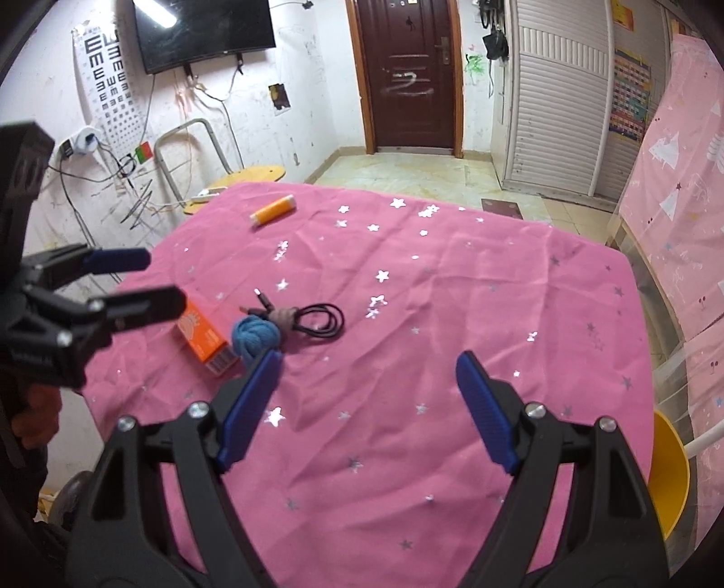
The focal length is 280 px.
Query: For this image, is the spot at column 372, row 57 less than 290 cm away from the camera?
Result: yep
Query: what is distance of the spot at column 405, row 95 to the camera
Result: Depth: 199.7 cm.
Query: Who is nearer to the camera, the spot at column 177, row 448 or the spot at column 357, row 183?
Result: Closer: the spot at column 177, row 448
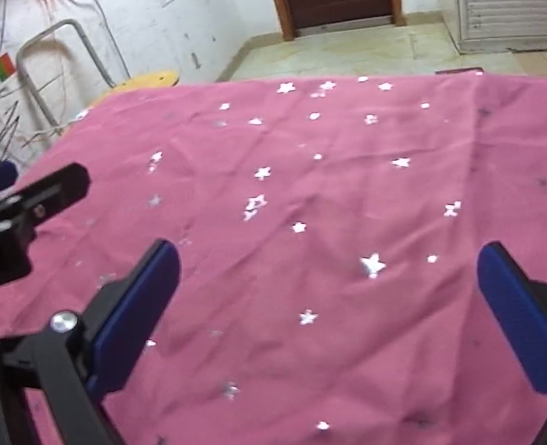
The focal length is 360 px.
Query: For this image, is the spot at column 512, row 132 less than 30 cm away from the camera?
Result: yep
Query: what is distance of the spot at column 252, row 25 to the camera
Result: Depth: 241.2 cm.
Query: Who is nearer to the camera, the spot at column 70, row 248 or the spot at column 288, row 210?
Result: Closer: the spot at column 288, row 210
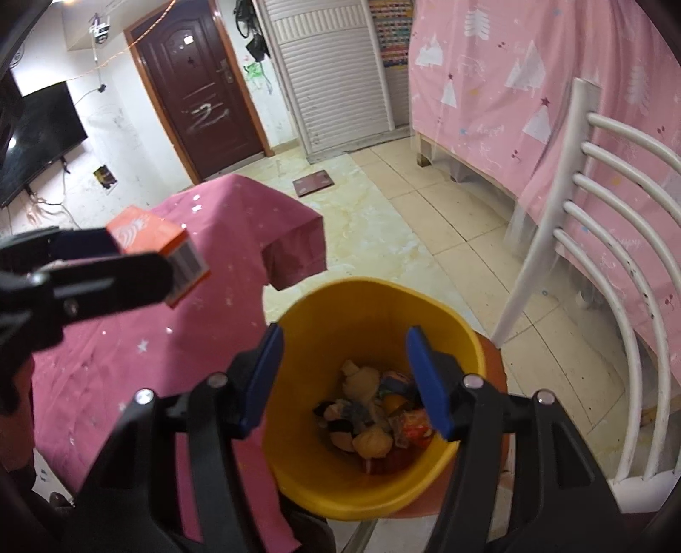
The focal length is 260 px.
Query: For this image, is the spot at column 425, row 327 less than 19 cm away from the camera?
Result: nope
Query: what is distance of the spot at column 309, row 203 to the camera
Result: Depth: 158.5 cm.
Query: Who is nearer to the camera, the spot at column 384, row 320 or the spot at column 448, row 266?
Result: Closer: the spot at column 384, row 320
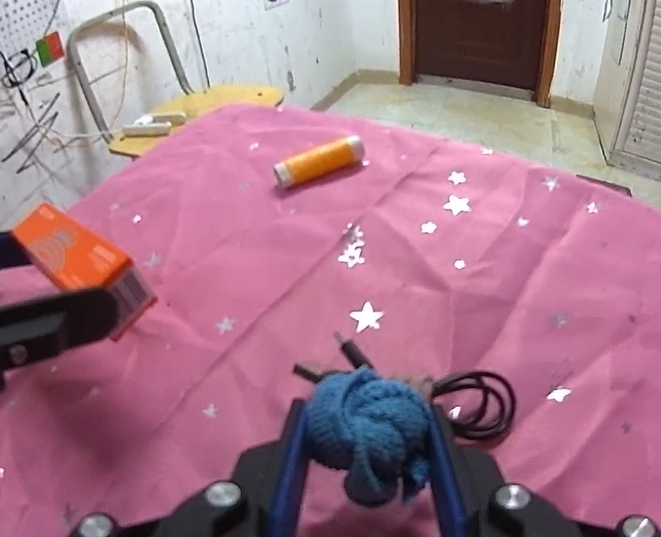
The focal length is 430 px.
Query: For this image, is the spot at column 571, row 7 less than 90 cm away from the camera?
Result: nope
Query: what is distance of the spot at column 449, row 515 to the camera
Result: Depth: 7.2 cm.
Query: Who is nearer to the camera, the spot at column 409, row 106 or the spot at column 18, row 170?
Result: Closer: the spot at column 18, row 170
